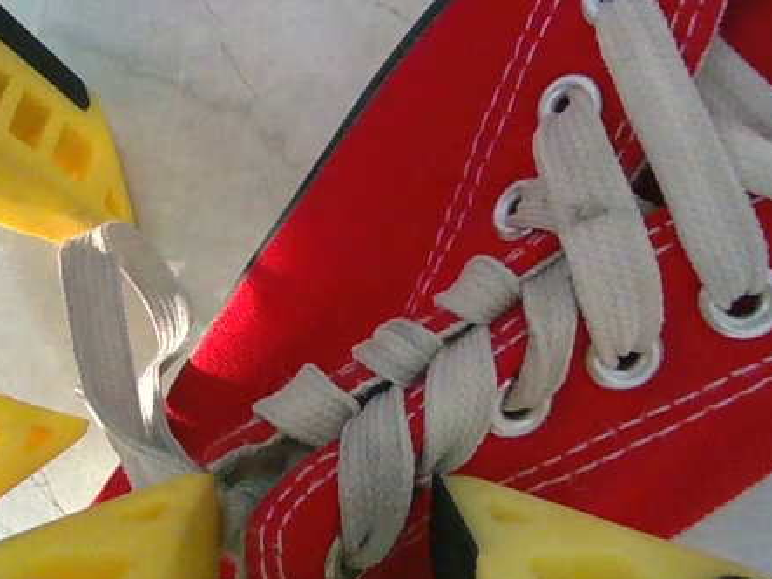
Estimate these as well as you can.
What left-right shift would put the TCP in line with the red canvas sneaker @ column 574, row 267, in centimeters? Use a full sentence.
The lateral move that lines the hand up with the red canvas sneaker is 3.0 cm right.
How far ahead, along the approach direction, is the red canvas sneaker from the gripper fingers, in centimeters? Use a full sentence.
The forward offset of the red canvas sneaker from the gripper's fingertips along the tool axis is 0.7 cm.
